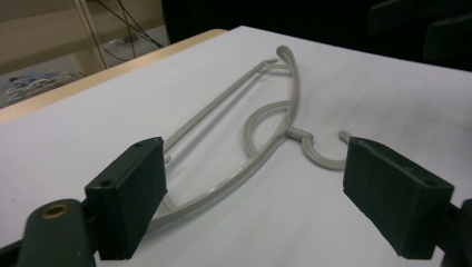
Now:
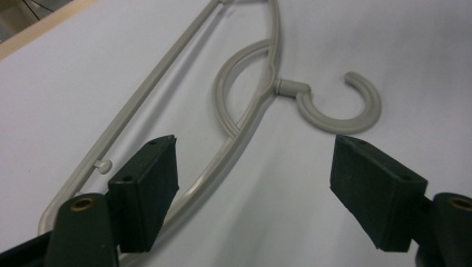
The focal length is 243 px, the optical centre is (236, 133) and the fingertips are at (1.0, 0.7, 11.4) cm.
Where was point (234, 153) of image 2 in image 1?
[252, 168]
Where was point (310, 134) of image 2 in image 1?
[309, 167]
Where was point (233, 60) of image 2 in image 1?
[260, 110]
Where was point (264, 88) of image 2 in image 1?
[280, 131]
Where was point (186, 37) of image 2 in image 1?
[229, 91]
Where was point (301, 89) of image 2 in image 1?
[306, 135]
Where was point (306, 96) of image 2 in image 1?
[309, 141]
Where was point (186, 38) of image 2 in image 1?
[229, 92]
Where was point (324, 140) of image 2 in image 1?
[320, 173]
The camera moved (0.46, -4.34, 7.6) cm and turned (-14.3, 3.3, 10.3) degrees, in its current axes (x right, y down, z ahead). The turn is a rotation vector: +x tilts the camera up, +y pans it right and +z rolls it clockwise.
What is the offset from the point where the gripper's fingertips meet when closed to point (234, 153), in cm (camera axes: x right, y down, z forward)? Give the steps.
Match in image 1: (252, 168)
Lens distortion: small
With the camera's turn undone = (252, 168) rotated by (14.3, -3.3, -10.3) degrees = (238, 105)
Disparity in y = 105 - 153 = -48 px
Pixels from centre = 105 - 133 = -28 px
Depth = (focal length * move down - pixels from centre * move ahead) / disparity = (243 * (-4.34) - (-28) * 7.6) / (-48) = (-1054.62 - (-212.8)) / (-48) = -841.82 / (-48) = 17.5 cm
Right of the camera = (x - centre x) * depth / focal length = (234 - 236) * 17.5 / 243 = -0.1 cm
Down from the camera = (y - centre y) * depth / focal length = (153 - 133) * 17.5 / 243 = 1.4 cm
From the fingertips = (right, down, depth) - fingertips = (-0.1, 1.4, 17.5) - (1.0, 0.7, 11.4) = (-1.1, 0.7, 6.1) cm
Between the fingers? no
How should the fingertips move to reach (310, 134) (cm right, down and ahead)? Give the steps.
Match in image 1: (309, 167)
Lens distortion: small
With the camera's turn undone = (309, 167) rotated by (14.3, -3.3, -10.3) degrees = (294, 94)
Disparity in y = 94 - 134 = -40 px
Pixels from centre = 94 - 133 = -39 px
Depth = (focal length * move down - pixels from centre * move ahead) / disparity = (243 * (-4.34) - (-39) * 7.6) / (-40) = (-1054.62 - (-296.4)) / (-40) = -758.22 / (-40) = 19.0 cm
Right of the camera = (x - centre x) * depth / focal length = (310 - 236) * 19.0 / 243 = 5.8 cm
Down from the camera = (y - centre y) * depth / focal length = (134 - 133) * 19.0 / 243 = 0.1 cm
From the fingertips = (right, down, depth) - fingertips = (5.8, 0.1, 19.0) - (1.0, 0.7, 11.4) = (4.8, -0.6, 7.6) cm
Between the fingers? no
